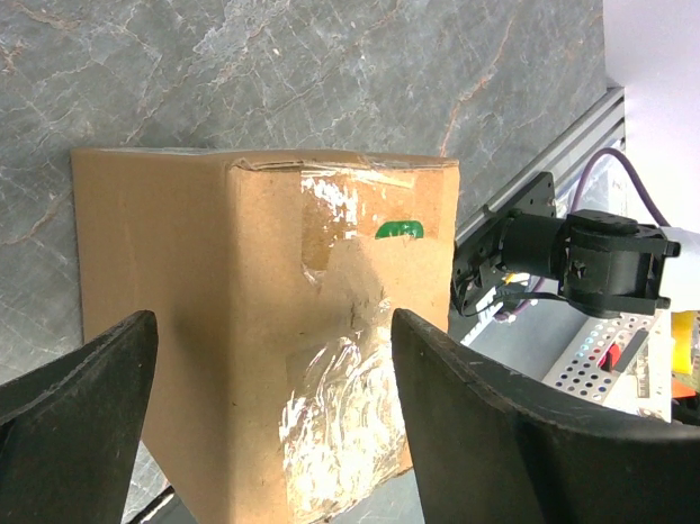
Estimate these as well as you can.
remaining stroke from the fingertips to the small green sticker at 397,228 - 2.1 centimetres
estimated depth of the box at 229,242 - 12.2 centimetres
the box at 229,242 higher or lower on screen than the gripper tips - higher
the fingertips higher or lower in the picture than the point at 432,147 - lower
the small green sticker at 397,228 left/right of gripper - right
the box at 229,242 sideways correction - left 1.0 centimetres
